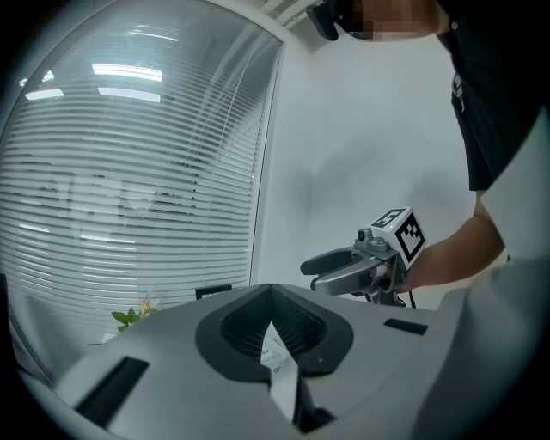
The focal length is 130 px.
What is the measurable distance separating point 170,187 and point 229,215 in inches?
7.66

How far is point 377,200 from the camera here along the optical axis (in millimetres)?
391

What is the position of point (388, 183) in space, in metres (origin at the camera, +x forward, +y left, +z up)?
(0.365, -0.402, 0.130)

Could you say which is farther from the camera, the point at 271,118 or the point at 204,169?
the point at 271,118

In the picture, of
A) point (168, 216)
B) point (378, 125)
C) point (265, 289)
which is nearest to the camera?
point (265, 289)

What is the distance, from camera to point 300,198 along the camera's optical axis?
1.872 ft

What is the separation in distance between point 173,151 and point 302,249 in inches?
24.13

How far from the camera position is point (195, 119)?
0.309 m

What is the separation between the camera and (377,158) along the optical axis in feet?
1.277

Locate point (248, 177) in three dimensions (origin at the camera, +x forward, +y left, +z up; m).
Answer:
(0.448, 0.093, 0.154)

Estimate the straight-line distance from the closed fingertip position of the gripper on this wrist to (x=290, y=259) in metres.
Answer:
0.458

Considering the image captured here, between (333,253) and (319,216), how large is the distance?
35.5 centimetres

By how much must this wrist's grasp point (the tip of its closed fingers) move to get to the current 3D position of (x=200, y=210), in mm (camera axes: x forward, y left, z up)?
(246, 229, 81)

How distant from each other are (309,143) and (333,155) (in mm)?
151

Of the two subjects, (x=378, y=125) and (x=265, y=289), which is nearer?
(x=265, y=289)

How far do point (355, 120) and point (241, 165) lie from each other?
1.811ft

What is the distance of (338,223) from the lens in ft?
1.626

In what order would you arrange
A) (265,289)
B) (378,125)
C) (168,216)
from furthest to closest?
1. (378,125)
2. (168,216)
3. (265,289)

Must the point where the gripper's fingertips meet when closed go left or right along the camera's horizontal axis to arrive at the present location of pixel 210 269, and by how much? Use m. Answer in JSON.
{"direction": "left", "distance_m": 0.216}

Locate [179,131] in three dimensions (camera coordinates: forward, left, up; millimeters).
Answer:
(283, 278, 258)

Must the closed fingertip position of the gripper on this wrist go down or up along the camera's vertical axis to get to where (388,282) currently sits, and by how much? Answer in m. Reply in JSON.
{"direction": "down", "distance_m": 0.038}

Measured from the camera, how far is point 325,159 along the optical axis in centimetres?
55.9

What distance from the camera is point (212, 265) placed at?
1.273 ft

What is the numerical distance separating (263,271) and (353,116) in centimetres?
79.5

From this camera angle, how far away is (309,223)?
58.8 cm

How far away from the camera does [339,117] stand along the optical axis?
0.502m

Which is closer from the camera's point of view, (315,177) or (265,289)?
(265,289)
